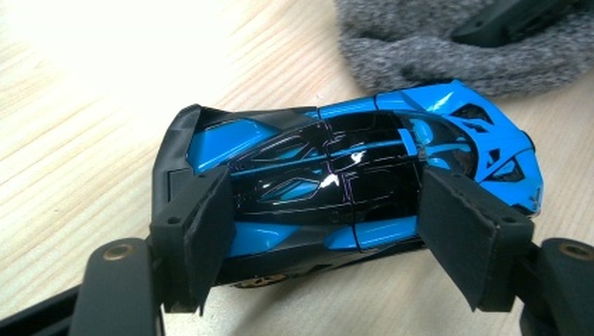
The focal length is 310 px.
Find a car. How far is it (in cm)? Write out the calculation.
Location: (327, 163)
Edge pixels: (339, 104), (354, 263)
Size in the image = sqrt((354 - 339)^2 + (263 - 104)^2) = 160 px
Real size: about 6.0 cm
Depth = focal length * real size / size in the image = 310 * 6.0 / 160 = 11.6 cm
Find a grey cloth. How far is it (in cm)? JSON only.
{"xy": [398, 49], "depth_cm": 15.1}
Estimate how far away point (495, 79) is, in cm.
15.1
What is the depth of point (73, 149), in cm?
15.0
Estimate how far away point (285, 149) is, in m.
0.113
